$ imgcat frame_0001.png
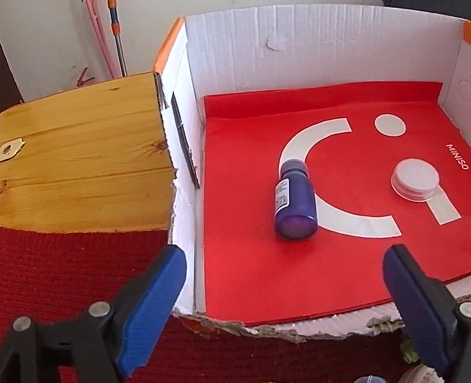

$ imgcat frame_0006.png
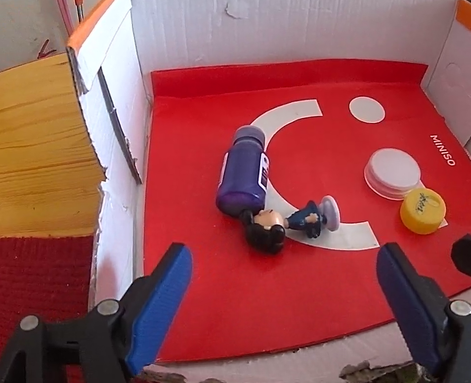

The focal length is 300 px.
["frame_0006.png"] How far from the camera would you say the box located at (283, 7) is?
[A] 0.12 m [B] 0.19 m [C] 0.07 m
B
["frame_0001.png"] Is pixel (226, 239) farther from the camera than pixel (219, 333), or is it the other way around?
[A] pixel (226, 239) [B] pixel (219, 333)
A
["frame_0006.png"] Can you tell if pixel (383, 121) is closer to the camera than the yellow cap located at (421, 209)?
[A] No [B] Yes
A
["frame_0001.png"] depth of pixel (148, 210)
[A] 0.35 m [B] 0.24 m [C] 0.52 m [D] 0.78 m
B
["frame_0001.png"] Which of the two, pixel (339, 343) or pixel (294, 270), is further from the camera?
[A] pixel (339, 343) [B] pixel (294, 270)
B
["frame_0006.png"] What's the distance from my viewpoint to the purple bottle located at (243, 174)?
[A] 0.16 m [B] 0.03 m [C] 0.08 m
A
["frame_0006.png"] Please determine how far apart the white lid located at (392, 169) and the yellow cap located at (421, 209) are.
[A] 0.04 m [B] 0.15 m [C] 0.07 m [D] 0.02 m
A
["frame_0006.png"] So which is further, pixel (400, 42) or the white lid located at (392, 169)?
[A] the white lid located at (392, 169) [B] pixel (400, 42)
B
